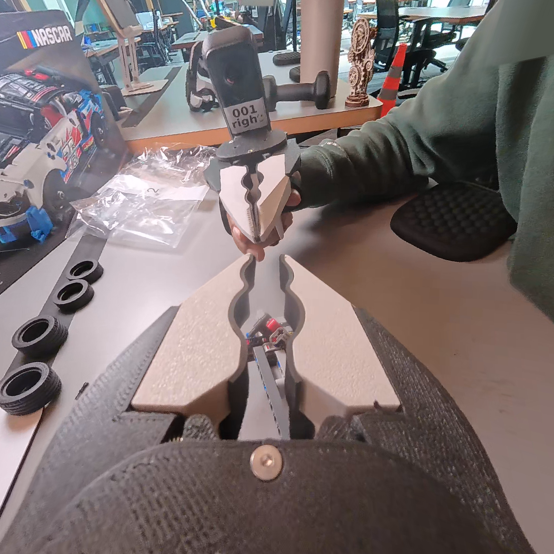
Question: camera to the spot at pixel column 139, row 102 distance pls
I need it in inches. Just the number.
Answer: 32.3

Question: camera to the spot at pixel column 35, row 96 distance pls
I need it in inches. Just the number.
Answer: 14.6

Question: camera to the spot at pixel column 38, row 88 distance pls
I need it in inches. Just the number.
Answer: 14.7

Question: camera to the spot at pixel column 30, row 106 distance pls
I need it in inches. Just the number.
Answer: 14.4

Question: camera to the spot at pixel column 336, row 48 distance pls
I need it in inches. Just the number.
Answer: 23.7

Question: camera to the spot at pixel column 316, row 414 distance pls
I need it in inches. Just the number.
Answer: 2.7

